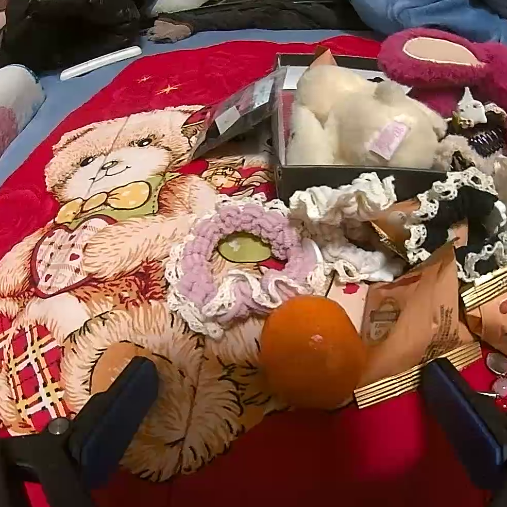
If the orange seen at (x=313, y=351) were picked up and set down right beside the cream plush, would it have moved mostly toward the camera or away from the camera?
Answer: Away from the camera.
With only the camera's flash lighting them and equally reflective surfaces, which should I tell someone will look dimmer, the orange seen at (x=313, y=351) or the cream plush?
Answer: The cream plush.
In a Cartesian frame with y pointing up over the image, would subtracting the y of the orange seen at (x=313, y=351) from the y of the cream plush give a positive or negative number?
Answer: Positive.
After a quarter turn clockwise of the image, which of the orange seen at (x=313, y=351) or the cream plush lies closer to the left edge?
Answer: The orange.
